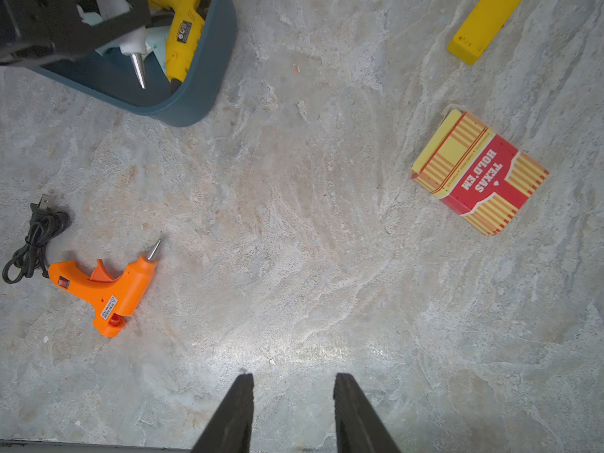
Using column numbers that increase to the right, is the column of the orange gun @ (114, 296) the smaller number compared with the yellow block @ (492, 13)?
yes

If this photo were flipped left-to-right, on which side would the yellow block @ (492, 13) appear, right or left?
left

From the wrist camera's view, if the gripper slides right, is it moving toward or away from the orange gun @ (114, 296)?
away from

